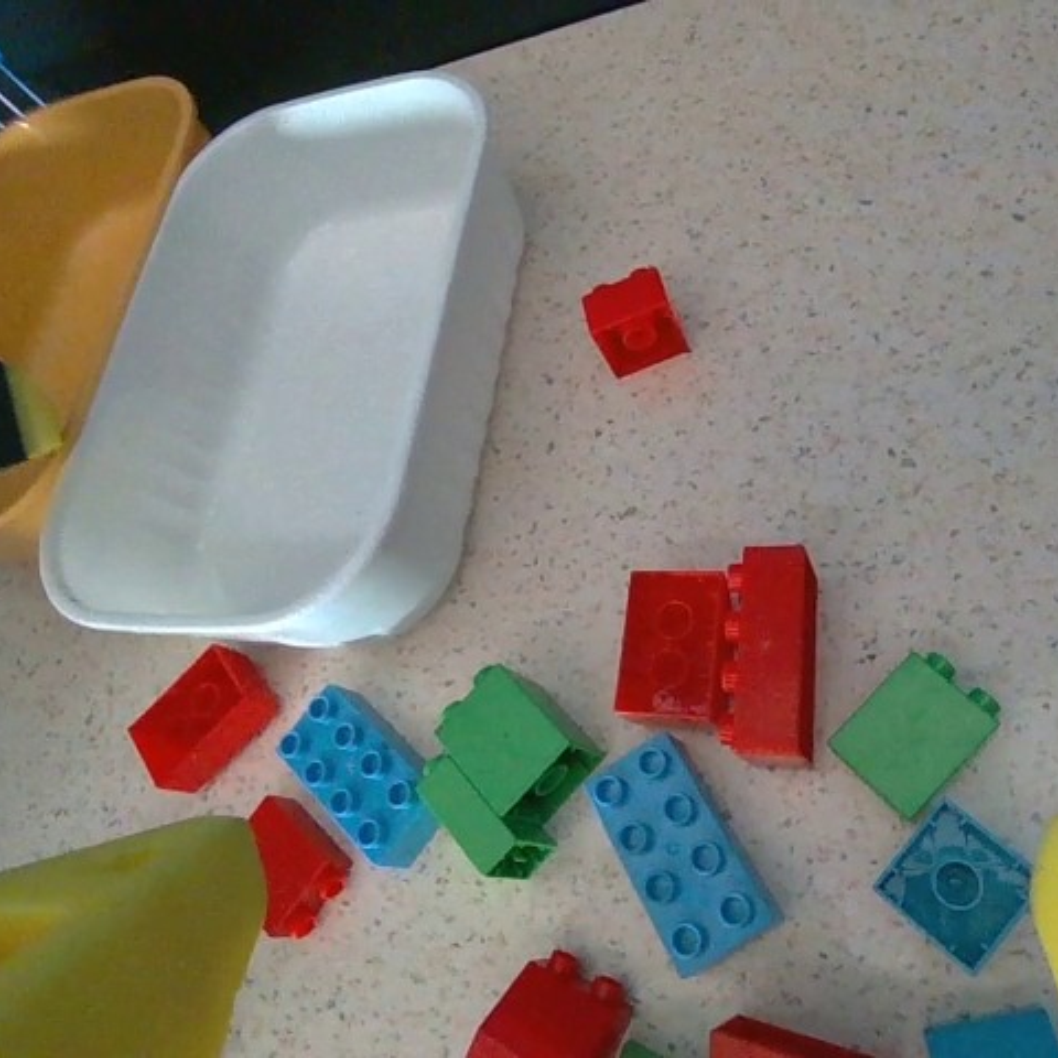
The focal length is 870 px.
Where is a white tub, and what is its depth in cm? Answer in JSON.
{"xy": [477, 375], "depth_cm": 34.3}
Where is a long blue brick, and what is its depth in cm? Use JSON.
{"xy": [677, 851], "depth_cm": 25.4}
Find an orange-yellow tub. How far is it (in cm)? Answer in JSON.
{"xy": [56, 199], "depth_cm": 47.2}
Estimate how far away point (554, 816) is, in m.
0.290
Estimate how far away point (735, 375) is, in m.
0.332
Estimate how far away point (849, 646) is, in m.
0.280
